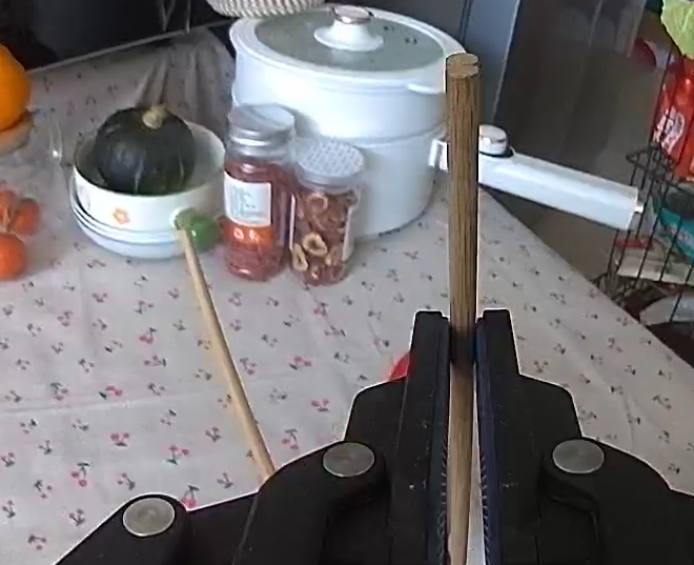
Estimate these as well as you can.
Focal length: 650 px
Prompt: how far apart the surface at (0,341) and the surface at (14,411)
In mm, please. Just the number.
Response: 76

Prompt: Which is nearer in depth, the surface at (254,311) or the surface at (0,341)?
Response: surface at (0,341)

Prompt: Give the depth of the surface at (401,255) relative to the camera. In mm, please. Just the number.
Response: 646

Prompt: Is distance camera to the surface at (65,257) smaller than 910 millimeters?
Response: yes

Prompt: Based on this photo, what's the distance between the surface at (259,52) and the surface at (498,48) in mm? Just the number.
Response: 368

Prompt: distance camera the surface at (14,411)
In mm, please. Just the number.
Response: 429

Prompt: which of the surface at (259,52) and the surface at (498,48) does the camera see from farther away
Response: surface at (498,48)

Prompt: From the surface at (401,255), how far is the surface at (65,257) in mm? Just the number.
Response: 331

